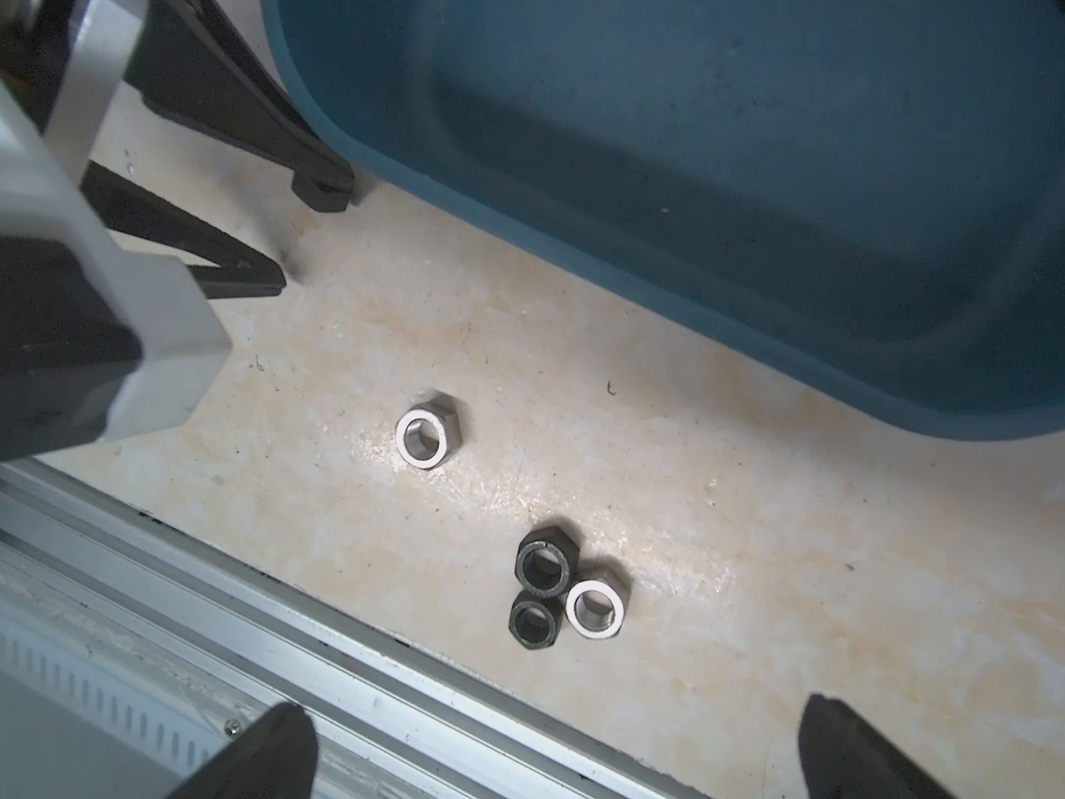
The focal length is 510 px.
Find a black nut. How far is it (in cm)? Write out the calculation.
Location: (547, 561)
Endpoints: (537, 596), (555, 526)
Apparent size = sqrt((555 - 537)^2 + (596 - 526)^2) = 72 px
Actual size ≈ 2.8 cm
Depth = focal length * actual size / apparent size = 510 * 2.8 / 72 = 19.8 cm
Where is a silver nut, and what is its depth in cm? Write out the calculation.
Location: (597, 599)
Endpoints: (589, 637), (604, 567)
Apparent size = sqrt((604 - 589)^2 + (637 - 567)^2) = 72 px
Actual size ≈ 2.8 cm
Depth = focal length * actual size / apparent size = 510 * 2.8 / 72 = 19.8 cm
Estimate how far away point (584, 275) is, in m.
0.134
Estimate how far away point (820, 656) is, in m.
0.198
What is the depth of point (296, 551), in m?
0.257
